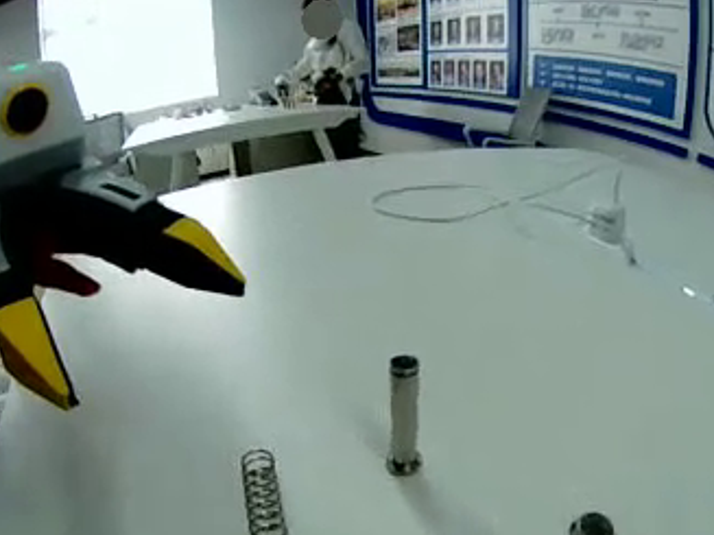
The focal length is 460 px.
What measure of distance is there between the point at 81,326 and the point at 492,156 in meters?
0.812

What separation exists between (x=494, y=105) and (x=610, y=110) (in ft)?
3.329

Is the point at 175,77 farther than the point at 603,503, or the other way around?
the point at 175,77

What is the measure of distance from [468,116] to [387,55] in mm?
1392

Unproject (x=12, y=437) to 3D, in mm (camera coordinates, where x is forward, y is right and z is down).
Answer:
(219, -224, 92)

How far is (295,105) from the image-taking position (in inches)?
108.89

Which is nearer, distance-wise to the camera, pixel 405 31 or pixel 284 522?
pixel 284 522

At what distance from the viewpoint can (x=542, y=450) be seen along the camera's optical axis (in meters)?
0.198

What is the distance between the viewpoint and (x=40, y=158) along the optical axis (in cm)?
19.0

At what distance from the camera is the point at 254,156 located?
3.233 metres

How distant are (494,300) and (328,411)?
0.169 meters

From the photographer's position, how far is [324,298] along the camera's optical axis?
0.354 metres

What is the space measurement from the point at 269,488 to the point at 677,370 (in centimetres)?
26.7

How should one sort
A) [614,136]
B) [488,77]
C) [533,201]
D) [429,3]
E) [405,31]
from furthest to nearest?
[405,31] > [429,3] > [488,77] > [614,136] > [533,201]

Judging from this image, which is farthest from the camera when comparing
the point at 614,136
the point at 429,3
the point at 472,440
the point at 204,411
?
the point at 429,3

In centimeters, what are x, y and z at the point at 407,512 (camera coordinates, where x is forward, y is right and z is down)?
(17.1, 2.1, 10.1)

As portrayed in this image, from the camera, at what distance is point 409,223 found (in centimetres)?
50.8

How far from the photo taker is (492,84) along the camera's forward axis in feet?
9.947

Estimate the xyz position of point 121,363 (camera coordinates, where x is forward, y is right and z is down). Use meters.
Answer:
(0.287, -0.166, 0.059)

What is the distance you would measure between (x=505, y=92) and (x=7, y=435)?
326.3cm

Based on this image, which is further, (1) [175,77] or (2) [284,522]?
(1) [175,77]

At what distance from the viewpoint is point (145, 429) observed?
0.226 m

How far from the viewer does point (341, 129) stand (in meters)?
2.746
